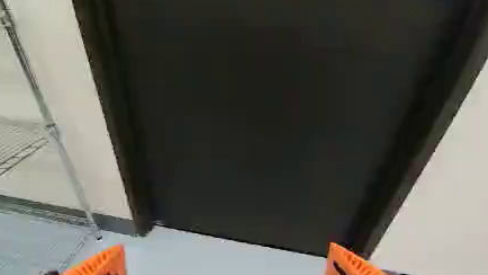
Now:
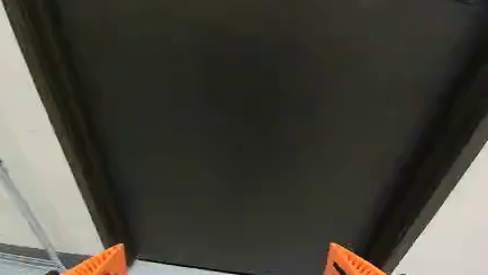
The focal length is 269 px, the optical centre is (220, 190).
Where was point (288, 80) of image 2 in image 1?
[291, 60]
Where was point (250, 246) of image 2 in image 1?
[256, 213]
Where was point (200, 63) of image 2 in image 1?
[220, 46]
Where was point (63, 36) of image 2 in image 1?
[112, 22]
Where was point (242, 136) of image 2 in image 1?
[252, 110]
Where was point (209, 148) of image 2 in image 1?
[224, 120]
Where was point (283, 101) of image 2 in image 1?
[287, 79]
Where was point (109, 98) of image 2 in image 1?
[144, 74]
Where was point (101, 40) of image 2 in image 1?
[142, 25]
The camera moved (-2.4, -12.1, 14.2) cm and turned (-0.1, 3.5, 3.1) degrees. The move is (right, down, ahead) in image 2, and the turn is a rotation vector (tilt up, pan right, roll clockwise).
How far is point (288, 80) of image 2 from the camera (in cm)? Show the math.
Same point in image 1: (291, 60)
Lens distortion: small
Without the rotation = (291, 60) rotated by (0.1, -3.5, -3.1) degrees = (267, 58)
Shift in y = 58 - 80 = -22 px
Pixels from centre = 58 - 190 = -132 px
Depth = (focal length * move down - pixels from centre * move ahead) / shift = (269 * (-12.1) - (-132) * 14.2) / (-22) = (-3254.9 - (-1874.4)) / (-22) = -1380.5 / (-22) = 62.8 cm
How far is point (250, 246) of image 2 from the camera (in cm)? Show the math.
Same point in image 1: (256, 213)
Lens distortion: small
Without the rotation = (256, 213) rotated by (0.1, -3.5, -3.1) degrees = (241, 211)
Shift in y = 211 - 246 = -35 px
Pixels from centre = 211 - 190 = 21 px
Depth = (focal length * move down - pixels from centre * move ahead) / shift = (269 * (-12.1) - 21 * 14.2) / (-35) = (-3254.9 - 298.2) / (-35) = -3553.1 / (-35) = 101.5 cm
